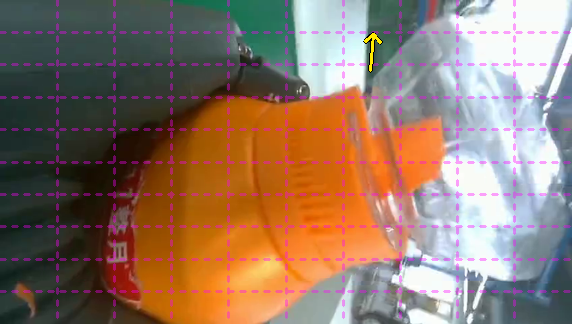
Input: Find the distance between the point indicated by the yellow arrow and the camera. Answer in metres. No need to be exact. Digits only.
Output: 2.0
